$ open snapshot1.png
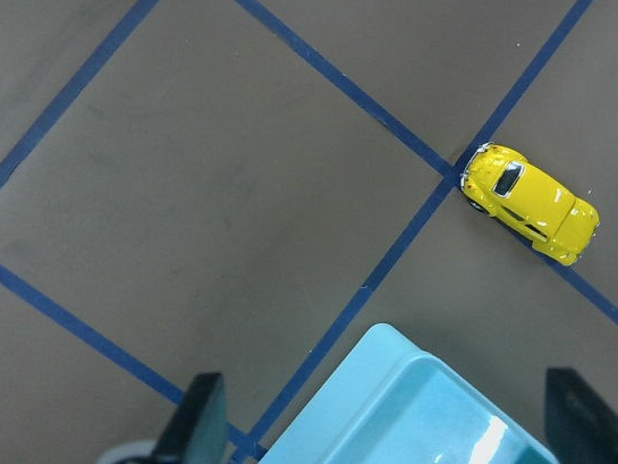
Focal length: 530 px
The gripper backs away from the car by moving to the left.
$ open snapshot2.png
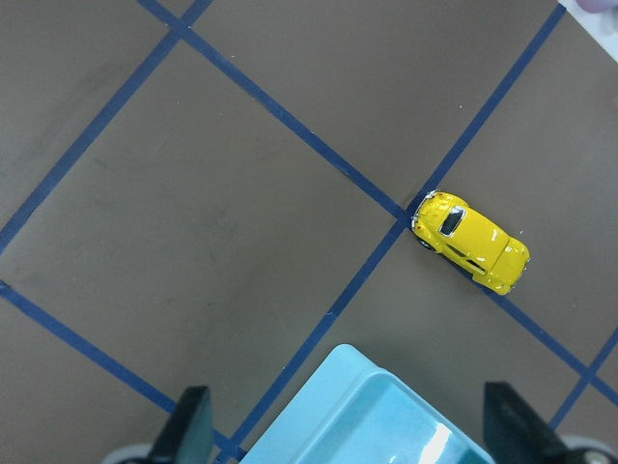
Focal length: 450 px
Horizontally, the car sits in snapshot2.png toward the right.
